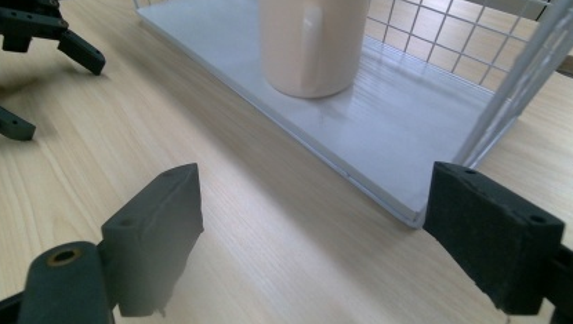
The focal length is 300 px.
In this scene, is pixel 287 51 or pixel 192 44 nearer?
pixel 287 51

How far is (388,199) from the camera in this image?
0.185 metres

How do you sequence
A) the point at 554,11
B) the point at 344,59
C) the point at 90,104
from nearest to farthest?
1. the point at 554,11
2. the point at 344,59
3. the point at 90,104

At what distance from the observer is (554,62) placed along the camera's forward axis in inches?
7.83

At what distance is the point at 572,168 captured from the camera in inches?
8.47

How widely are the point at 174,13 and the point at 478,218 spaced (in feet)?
1.273

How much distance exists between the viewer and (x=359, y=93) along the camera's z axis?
251 mm

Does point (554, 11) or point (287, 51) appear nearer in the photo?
point (554, 11)

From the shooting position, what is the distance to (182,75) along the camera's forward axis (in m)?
0.298

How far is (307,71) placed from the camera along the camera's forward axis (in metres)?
0.188

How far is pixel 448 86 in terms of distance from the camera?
0.259 metres

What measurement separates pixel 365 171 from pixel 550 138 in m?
0.166

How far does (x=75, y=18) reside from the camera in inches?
15.14

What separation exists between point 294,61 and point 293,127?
0.157 feet

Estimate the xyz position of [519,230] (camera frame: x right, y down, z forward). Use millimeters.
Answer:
(51, 15, 65)

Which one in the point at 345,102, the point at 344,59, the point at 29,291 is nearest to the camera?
the point at 29,291

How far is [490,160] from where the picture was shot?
22.1 cm

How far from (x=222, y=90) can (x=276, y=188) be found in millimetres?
125

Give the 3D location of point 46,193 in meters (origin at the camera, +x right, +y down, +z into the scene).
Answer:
(-0.164, 0.022, 0.204)

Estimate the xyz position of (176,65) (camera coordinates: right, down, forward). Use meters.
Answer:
(-0.114, -0.100, 0.310)

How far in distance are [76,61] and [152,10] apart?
0.411 ft

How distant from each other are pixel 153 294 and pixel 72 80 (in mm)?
307
